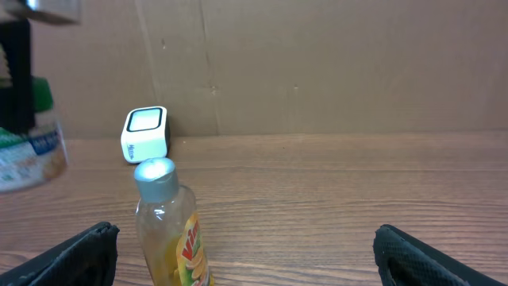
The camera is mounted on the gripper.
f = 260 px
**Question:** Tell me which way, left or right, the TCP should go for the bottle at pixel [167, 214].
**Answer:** Left

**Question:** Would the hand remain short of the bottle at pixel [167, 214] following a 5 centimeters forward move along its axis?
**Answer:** Yes

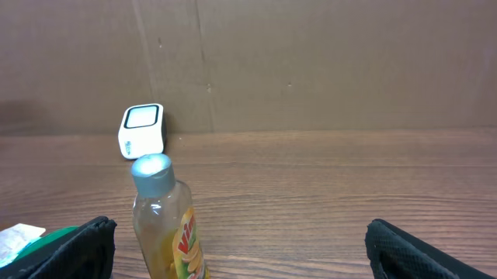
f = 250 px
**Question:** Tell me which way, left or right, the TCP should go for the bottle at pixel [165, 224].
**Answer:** Left

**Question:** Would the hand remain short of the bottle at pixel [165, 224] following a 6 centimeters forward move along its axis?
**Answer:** Yes

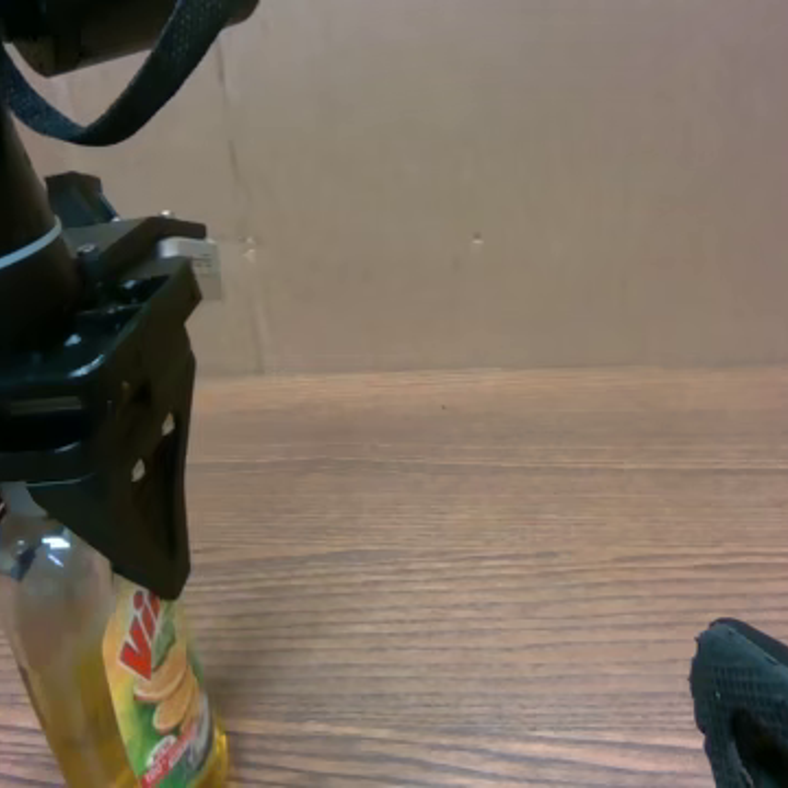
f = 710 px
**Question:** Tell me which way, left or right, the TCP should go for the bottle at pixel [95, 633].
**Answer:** Left

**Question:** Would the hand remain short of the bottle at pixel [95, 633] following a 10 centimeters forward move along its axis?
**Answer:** No

